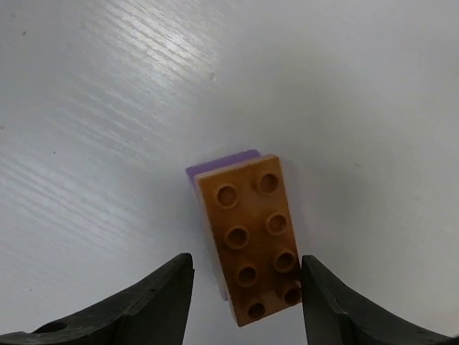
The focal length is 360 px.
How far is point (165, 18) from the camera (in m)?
0.140
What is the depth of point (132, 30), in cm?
14.0
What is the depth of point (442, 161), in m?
0.169
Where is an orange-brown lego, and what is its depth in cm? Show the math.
Position in the image: (244, 195)
Edge pixels: (217, 251), (293, 229)
Size in pixels = √((293 − 217)² + (251 − 229)²) = 79 px
Physical size ≈ 3.1 cm
Distance = focal length × physical size / size in pixels = 360 × 3.1 / 79 = 14.1 cm
